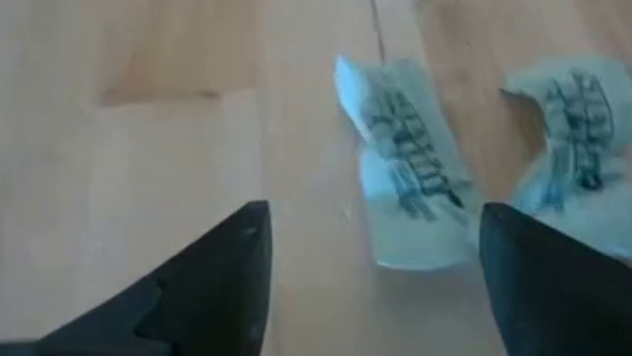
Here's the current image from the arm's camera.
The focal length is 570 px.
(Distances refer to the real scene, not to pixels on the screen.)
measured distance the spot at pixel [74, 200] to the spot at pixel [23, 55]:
0.054 meters
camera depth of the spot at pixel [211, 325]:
0.070 meters
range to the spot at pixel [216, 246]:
0.086 meters
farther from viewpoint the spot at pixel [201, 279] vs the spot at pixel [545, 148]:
the spot at pixel [545, 148]
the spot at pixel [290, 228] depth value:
0.129 meters
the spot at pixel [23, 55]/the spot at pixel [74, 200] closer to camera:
the spot at pixel [74, 200]
